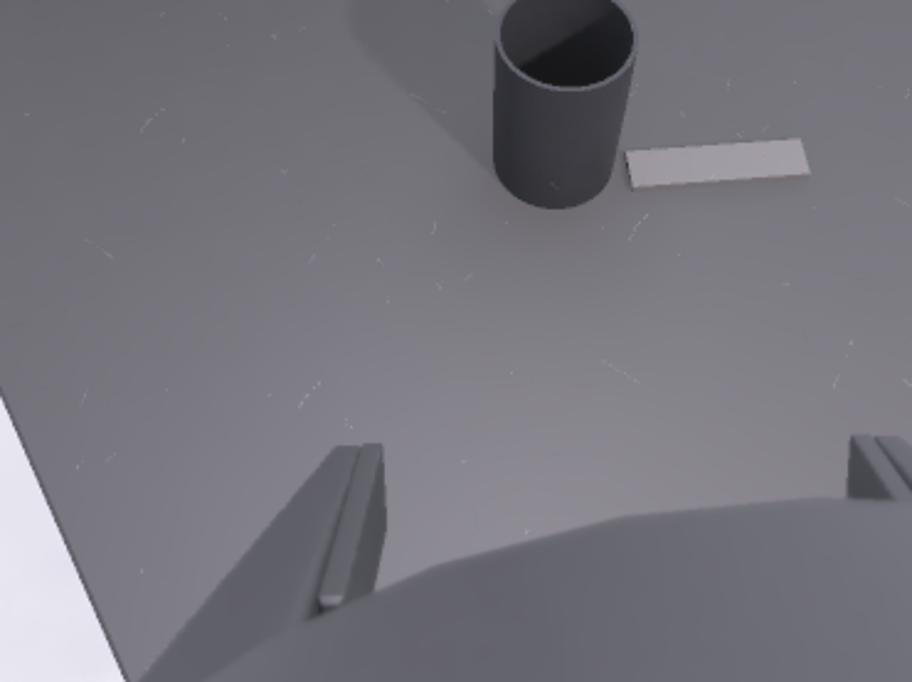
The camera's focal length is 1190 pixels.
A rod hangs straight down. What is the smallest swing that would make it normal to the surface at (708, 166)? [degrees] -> 0
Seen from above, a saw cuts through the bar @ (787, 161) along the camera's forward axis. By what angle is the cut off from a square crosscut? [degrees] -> 5
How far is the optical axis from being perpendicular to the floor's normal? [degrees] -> 63
